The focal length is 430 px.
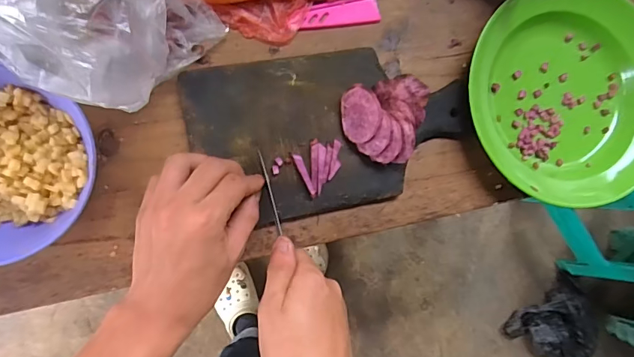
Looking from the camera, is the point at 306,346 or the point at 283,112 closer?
the point at 306,346

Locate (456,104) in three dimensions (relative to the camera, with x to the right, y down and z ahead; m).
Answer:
(0.136, -0.072, 0.419)

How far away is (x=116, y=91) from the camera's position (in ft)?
0.821

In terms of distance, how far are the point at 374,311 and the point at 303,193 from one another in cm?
99.1

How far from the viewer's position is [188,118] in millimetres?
374

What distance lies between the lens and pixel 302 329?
301 mm

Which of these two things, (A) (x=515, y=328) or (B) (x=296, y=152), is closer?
(B) (x=296, y=152)

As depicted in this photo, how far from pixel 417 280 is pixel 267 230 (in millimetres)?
1046

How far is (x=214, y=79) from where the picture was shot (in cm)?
37.1

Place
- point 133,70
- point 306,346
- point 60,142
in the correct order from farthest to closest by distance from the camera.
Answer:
point 60,142, point 306,346, point 133,70

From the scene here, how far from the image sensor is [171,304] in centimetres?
29.8

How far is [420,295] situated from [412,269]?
0.081m

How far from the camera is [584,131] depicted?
453 millimetres

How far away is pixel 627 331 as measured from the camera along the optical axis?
1446 mm

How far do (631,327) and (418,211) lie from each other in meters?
1.487

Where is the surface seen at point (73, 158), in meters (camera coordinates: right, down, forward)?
(-0.194, -0.016, 0.341)

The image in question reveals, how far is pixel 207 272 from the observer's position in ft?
0.985

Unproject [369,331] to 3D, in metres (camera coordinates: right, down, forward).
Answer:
(0.157, 0.453, 1.277)

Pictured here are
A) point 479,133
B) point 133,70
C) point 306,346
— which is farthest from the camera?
point 479,133

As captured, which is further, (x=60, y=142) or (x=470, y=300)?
(x=470, y=300)

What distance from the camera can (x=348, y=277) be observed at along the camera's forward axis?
4.173ft

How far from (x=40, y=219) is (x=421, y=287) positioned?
1.172 metres

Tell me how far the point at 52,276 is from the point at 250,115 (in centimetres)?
21.3
